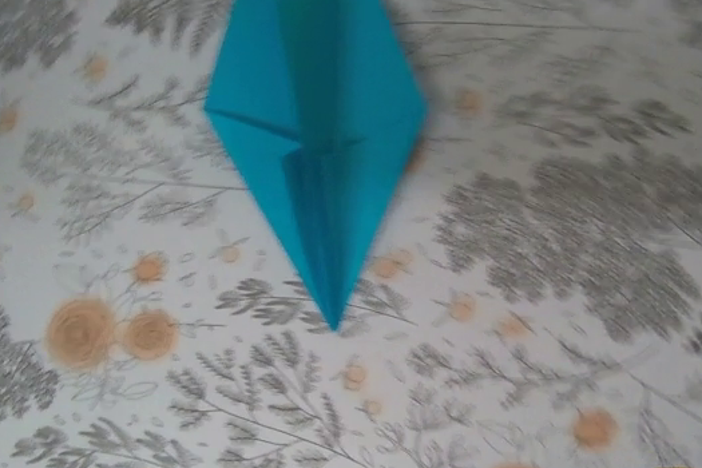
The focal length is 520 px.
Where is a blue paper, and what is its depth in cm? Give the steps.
Location: (314, 107)
Edge pixels: (242, 176), (417, 89)
Apparent span = √((417 - 242)² + (176 - 89)²) = 195 px
Real span ≈ 10.8 cm
Distance from the camera = focal length × real span / apparent span = 520 × 10.8 / 195 = 28.8 cm
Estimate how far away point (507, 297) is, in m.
0.284
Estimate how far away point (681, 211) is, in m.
0.283
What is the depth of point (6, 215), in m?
0.311
